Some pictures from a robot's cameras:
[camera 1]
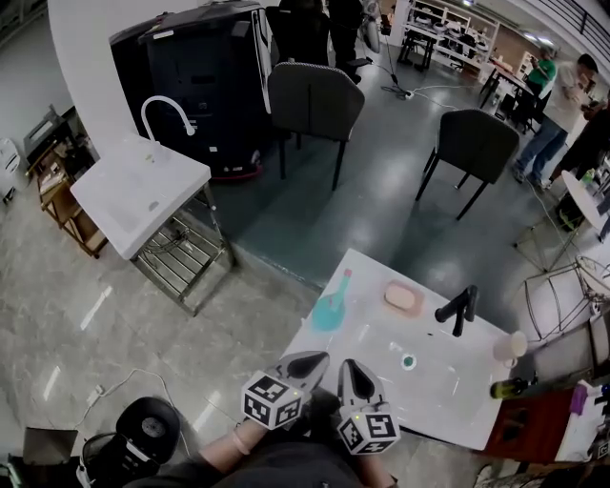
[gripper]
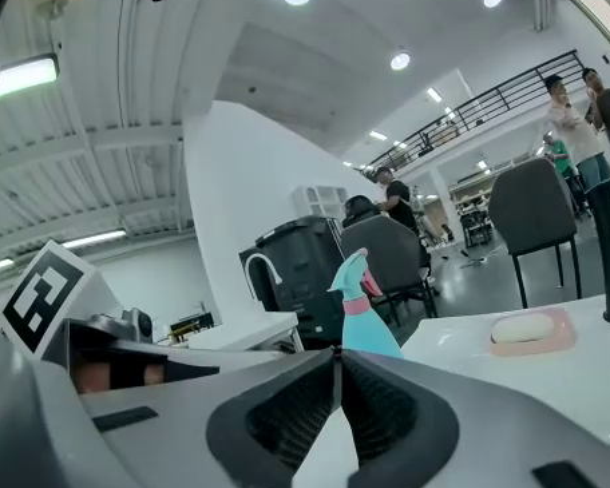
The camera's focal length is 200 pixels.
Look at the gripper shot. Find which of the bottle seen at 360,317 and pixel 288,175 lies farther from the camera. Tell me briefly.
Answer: pixel 288,175
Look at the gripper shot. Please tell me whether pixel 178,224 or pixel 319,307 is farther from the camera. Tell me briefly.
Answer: Probably pixel 178,224.
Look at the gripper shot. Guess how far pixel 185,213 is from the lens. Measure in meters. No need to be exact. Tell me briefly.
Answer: Approximately 3.5 meters.
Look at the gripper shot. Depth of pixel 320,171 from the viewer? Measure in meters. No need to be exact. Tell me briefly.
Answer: Depth: 3.6 meters.
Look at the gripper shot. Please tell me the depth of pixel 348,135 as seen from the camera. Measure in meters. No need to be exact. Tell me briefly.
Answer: I'd estimate 6.7 meters.
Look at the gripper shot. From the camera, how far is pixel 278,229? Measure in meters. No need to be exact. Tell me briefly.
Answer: Roughly 1.4 meters.
